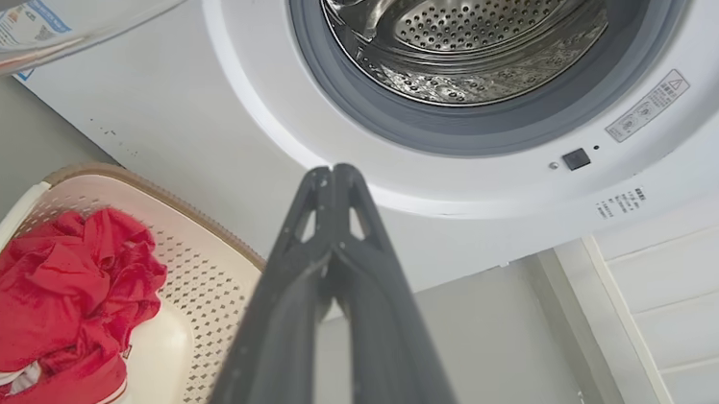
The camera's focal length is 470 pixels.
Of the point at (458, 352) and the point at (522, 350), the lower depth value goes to the point at (458, 352).
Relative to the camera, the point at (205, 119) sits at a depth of 51.0 centimetres.
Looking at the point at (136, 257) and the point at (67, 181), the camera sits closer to the point at (67, 181).
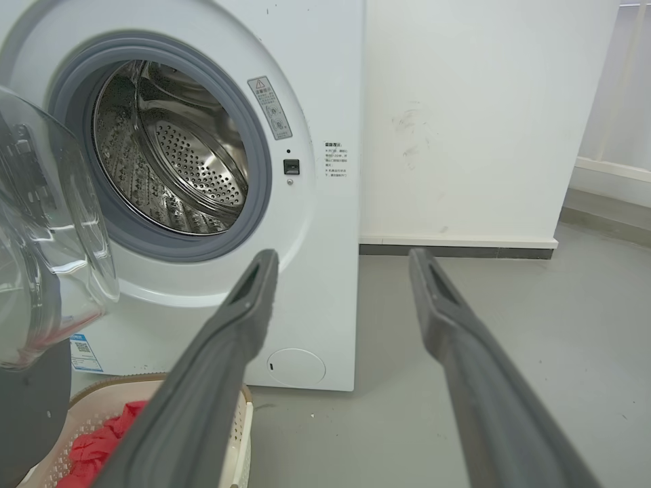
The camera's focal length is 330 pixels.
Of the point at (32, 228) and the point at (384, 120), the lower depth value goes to the point at (32, 228).
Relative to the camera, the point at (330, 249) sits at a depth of 51.1 centimetres.
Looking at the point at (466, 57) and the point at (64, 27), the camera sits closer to the point at (64, 27).
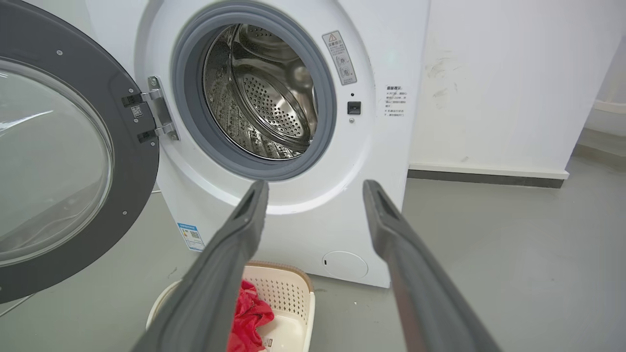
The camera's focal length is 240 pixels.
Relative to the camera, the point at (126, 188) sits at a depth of 47.5 centimetres.
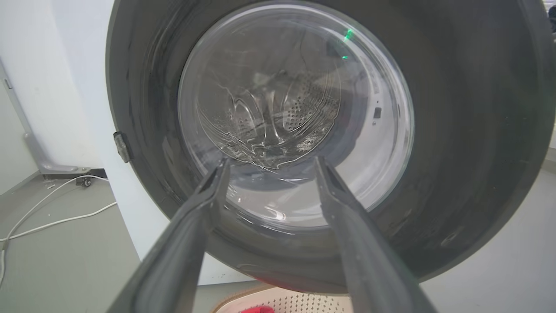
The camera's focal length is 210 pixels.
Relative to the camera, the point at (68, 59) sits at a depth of 28.8 centimetres.
